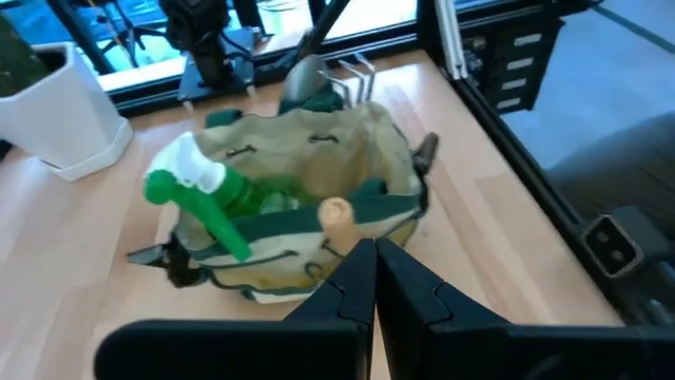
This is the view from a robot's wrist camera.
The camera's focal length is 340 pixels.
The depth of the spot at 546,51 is 62.1 cm.
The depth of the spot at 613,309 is 29.0 cm.
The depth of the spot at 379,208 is 22.6 cm.
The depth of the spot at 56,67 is 44.7 cm.
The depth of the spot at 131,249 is 40.1 cm.
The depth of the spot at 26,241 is 43.3 cm.
